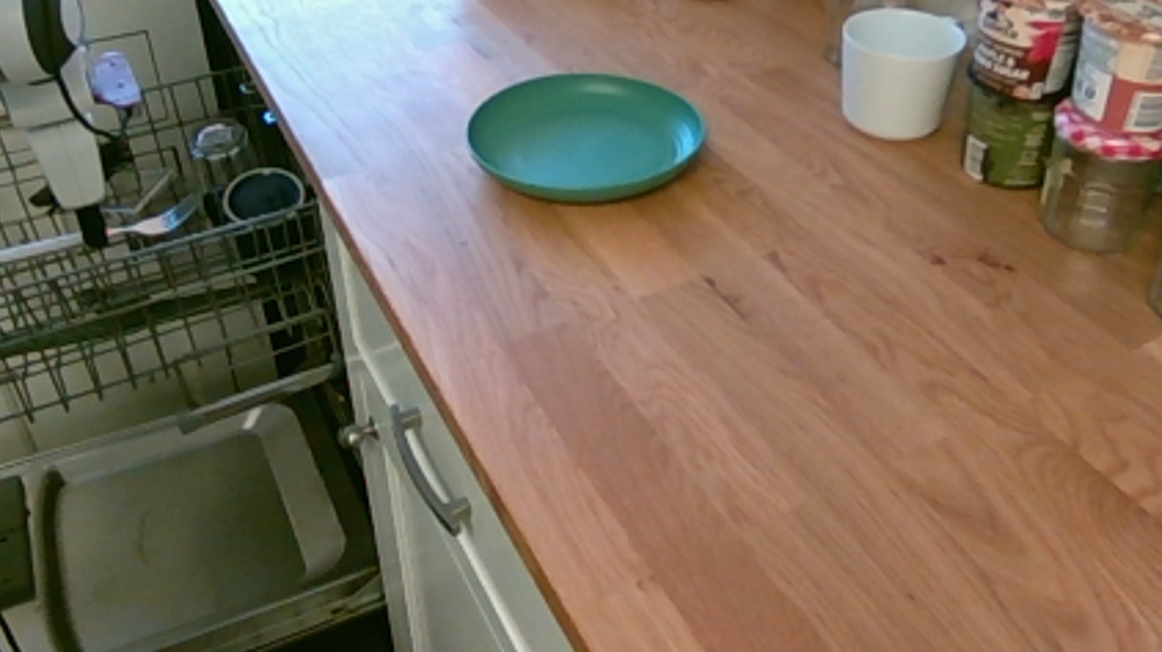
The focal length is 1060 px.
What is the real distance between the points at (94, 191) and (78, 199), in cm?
1.5
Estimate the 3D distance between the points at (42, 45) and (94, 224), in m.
0.27
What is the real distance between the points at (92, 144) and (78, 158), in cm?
1.6
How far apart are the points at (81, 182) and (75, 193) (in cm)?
1.1
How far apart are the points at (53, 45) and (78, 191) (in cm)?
15.0
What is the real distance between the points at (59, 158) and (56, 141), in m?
0.01
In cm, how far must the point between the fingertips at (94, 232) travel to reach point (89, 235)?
1.3
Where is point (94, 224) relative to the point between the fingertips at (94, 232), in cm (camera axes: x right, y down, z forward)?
0.9, -0.9, -1.8
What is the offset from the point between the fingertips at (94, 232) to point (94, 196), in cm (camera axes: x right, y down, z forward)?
6.1, -3.5, -12.6
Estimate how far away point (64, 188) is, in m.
0.90
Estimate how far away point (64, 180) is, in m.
0.90
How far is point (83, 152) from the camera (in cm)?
89.5
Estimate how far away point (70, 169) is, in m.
0.89
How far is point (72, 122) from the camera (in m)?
0.89
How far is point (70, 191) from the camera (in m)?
0.90
